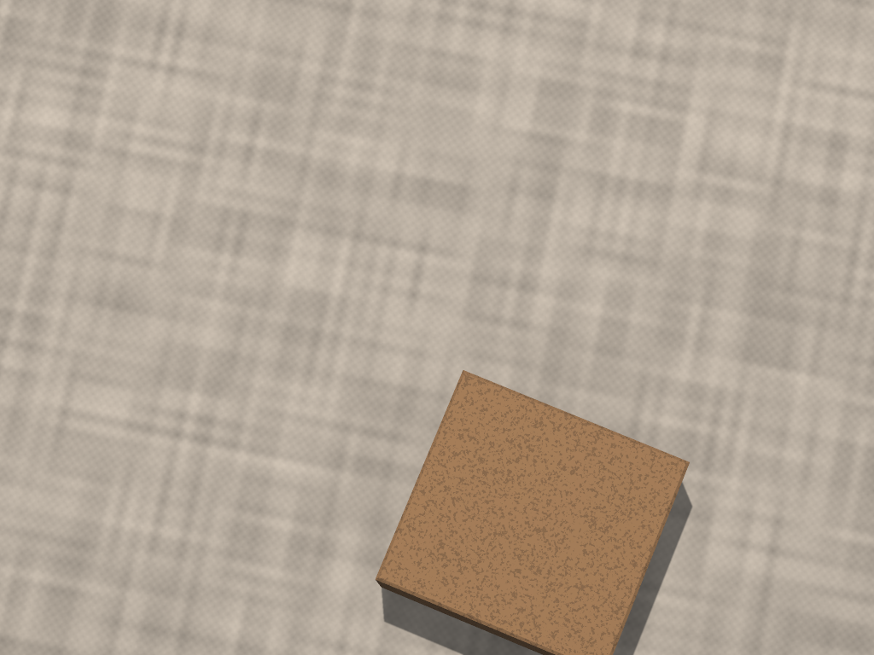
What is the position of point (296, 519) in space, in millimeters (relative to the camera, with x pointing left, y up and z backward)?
(38, -51, -611)

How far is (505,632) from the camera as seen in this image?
573 millimetres

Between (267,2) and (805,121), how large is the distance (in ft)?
0.500

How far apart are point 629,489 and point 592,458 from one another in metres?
0.012

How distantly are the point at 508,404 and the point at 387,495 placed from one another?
50 mm

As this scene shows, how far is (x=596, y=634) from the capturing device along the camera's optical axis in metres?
0.572

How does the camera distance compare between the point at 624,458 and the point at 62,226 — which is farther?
the point at 62,226

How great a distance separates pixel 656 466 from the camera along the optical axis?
0.579 metres

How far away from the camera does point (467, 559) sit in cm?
57.6

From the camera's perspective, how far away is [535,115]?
0.629 metres

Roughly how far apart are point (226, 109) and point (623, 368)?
131 millimetres

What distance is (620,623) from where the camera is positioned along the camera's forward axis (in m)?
0.572

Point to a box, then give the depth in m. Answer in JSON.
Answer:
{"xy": [531, 522], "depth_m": 0.577}

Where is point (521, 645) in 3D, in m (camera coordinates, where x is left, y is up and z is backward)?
(-0.022, -0.083, -0.600)

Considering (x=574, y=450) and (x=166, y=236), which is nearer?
(x=574, y=450)

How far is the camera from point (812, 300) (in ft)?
2.028

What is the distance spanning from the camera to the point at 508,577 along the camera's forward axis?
57.5 cm
